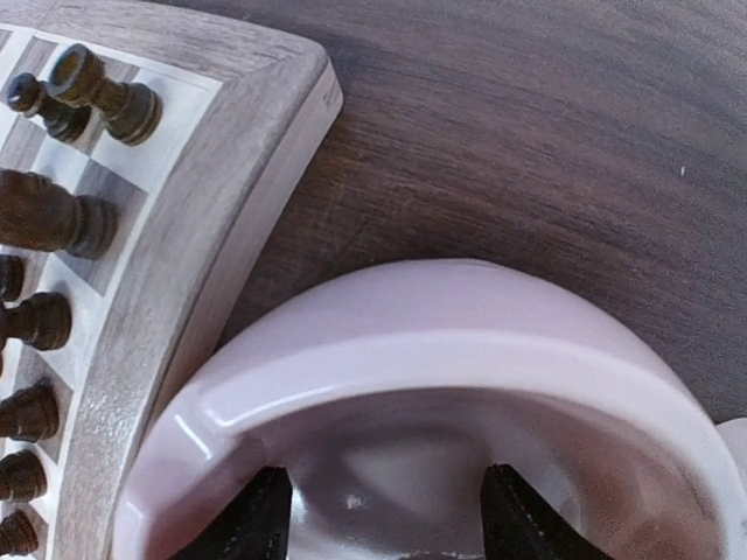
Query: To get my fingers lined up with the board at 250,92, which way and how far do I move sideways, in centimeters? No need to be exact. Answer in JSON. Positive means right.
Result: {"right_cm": -3}
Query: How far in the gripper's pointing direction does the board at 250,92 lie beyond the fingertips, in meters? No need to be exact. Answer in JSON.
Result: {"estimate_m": 0.04}
